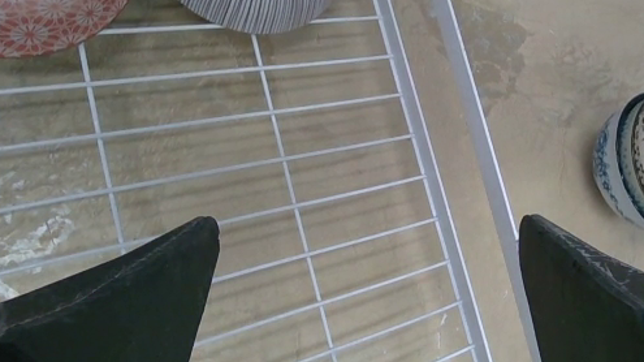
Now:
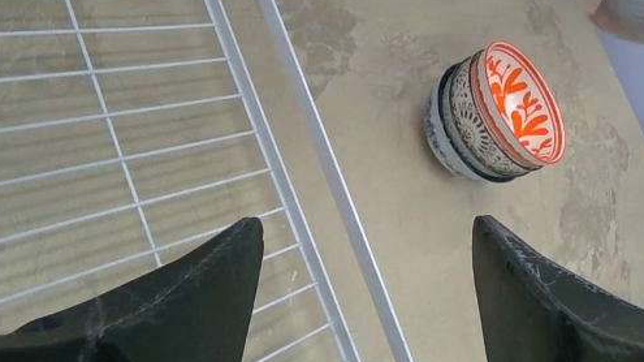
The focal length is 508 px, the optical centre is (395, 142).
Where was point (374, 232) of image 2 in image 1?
hidden
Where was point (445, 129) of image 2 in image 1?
[621, 172]
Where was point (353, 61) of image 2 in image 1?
[520, 82]
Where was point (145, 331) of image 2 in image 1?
on the gripper
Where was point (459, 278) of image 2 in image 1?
hidden
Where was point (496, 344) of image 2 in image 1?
on the gripper
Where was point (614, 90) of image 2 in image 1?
out of view
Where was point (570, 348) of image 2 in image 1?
on the gripper
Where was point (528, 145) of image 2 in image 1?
out of view
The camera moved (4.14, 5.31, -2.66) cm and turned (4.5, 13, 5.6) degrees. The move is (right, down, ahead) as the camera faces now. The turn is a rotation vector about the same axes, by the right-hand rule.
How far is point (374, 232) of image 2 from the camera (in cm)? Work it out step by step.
In image 1: hidden, so can't triangulate
Estimated depth ≈ 41.9 cm
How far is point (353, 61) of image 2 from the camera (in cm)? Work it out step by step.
In image 1: (520, 82)
Lens distortion: small
With the camera's turn undone = (520, 82) rotated by (-4.5, -13, -5.6) degrees = (398, 117)
Shift in y = 117 − 61 = 56 px
Pixels from centre = 117 − 142 = -25 px
Depth = (focal length × move down − pixels from centre × move ahead) / shift = (508 × 5.31 − (-25) × (-2.66)) / 56 = (2697.48 − 66.5) / 56 = 2630.98 / 56 = 47.0 cm
